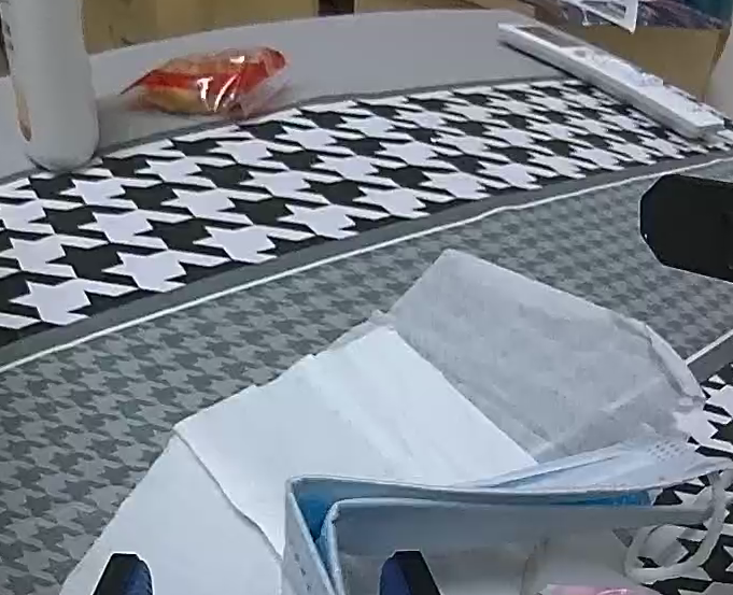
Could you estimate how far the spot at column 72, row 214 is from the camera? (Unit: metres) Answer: Depth: 0.255 m.
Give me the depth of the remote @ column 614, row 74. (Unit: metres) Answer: Maybe 0.438 m.
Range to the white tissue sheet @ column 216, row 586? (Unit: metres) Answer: Looks like 0.139 m.
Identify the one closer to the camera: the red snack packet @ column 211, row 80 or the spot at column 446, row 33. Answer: The red snack packet @ column 211, row 80 is nearer the lens.
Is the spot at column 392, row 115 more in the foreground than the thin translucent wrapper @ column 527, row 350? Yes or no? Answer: No
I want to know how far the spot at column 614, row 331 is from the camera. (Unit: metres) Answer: The camera is 0.231 m from the spot at column 614, row 331.
